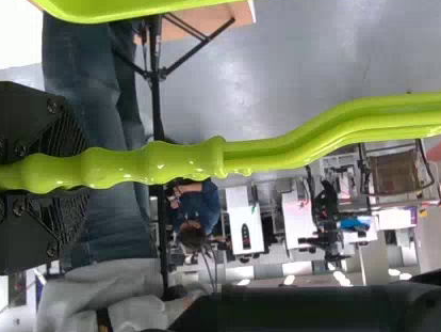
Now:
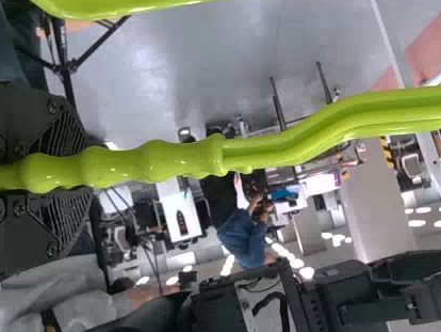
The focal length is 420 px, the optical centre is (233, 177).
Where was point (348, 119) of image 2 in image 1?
moved
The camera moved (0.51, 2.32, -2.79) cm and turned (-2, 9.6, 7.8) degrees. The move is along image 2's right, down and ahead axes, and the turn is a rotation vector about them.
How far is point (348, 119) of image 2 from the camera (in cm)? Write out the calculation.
Same point in image 1: it moved, so can't triangulate
Depth by eye ≈ 15.9 cm
